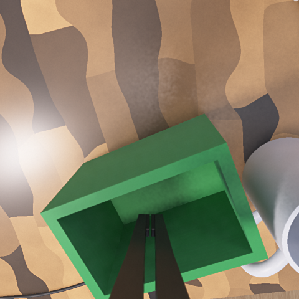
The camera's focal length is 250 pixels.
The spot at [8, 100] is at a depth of two hundred twenty-six millimetres.
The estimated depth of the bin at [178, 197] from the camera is two hundred forty-one millimetres.
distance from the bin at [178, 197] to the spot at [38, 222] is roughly one hundred fifty-two millimetres
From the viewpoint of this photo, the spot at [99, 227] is two hundred six millimetres away.
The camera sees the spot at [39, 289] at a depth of two hundred ninety-seven millimetres.
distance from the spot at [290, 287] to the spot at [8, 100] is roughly three hundred forty-four millimetres
